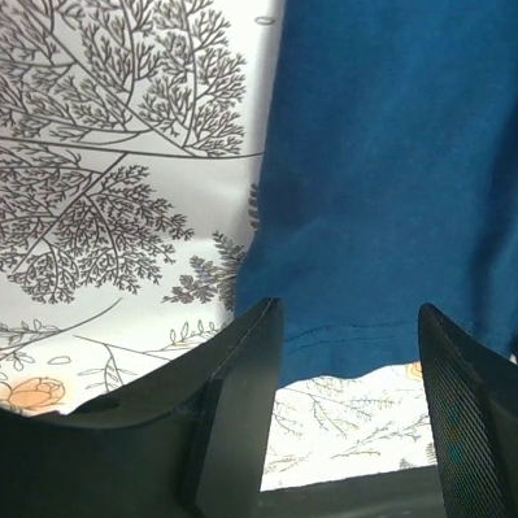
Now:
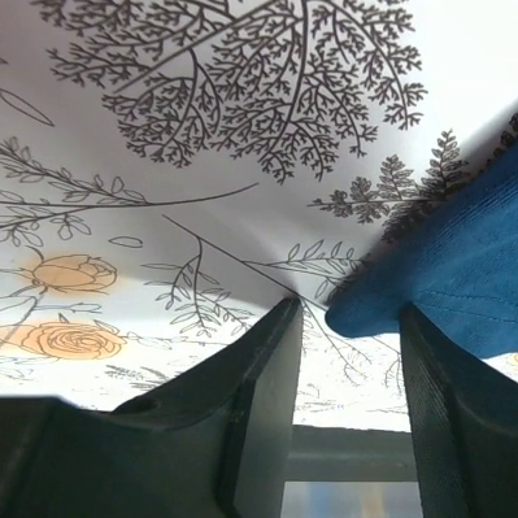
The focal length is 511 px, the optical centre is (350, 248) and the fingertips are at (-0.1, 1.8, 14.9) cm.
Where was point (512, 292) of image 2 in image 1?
[341, 317]
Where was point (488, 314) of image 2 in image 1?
[336, 339]
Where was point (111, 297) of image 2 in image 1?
[67, 405]
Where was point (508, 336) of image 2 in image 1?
[367, 352]
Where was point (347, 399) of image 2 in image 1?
[302, 450]
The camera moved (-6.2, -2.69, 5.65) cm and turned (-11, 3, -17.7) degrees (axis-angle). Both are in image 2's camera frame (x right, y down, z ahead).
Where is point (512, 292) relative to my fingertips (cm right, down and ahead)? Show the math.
Same point in image 1: (341, 317)
Lens distortion: small
With the camera's turn undone = (341, 317) rotated by (11, -3, 17.7) degrees = (309, 210)
Parallax in x = 309 - 512 = -203 px
Pixels from centre = 309 - 350 = -41 px
Depth = (focal length * move right - pixels from centre * move ahead) / parallax = (511 * (-6.2) - (-41) * 5.65) / (-203) = (-3168.2 - (-231.65)) / (-203) = -2936.55 / (-203) = 14.5 cm
Right of the camera = (x - centre x) * depth / focal length = (512 - 350) * 14.5 / 511 = 4.6 cm
Down from the camera = (y - centre y) * depth / focal length = (292 - 248) * 14.5 / 511 = 1.2 cm
From the fingertips = (right, down, depth) - fingertips = (4.6, 1.2, 14.5) - (-0.1, 1.8, 14.9) = (4.7, -0.6, -0.4) cm
Would closing now pinch that exact spot? maybe
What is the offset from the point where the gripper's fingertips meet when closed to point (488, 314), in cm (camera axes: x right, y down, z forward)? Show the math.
Same point in image 1: (336, 339)
Lens distortion: small
With the camera's turn undone = (336, 339) rotated by (11, -3, 17.7) degrees = (298, 229)
Parallax in x = 298 - 488 = -190 px
Pixels from centre = 298 - 350 = -52 px
Depth = (focal length * move right - pixels from centre * move ahead) / parallax = (511 * (-6.2) - (-52) * 5.65) / (-190) = (-3168.2 - (-293.8)) / (-190) = -2874.4 / (-190) = 15.1 cm
Right of the camera = (x - centre x) * depth / focal length = (488 - 350) * 15.1 / 511 = 4.1 cm
Down from the camera = (y - centre y) * depth / focal length = (314 - 248) * 15.1 / 511 = 2.0 cm
From the fingertips = (right, down, depth) - fingertips = (4.1, 2.0, 15.1) - (-0.1, 1.8, 14.9) = (4.2, 0.2, 0.2) cm
Would closing now pinch that exact spot? maybe
